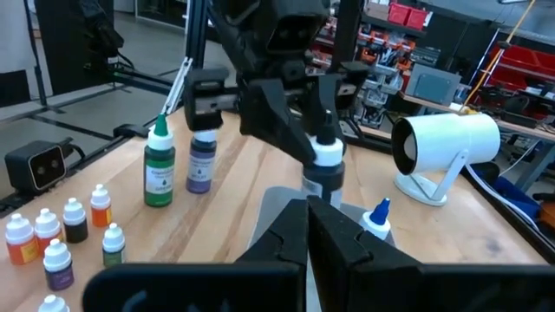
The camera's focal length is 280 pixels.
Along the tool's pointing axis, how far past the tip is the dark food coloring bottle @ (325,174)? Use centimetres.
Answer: ~11 cm.
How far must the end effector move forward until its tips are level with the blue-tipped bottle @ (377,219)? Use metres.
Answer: ~0.13 m.
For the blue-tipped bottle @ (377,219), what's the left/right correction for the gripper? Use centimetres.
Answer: Right by 8 cm.
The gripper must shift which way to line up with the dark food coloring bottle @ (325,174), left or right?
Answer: Right.
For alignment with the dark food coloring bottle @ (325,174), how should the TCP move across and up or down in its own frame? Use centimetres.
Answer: Right by 3 cm, down by 3 cm.
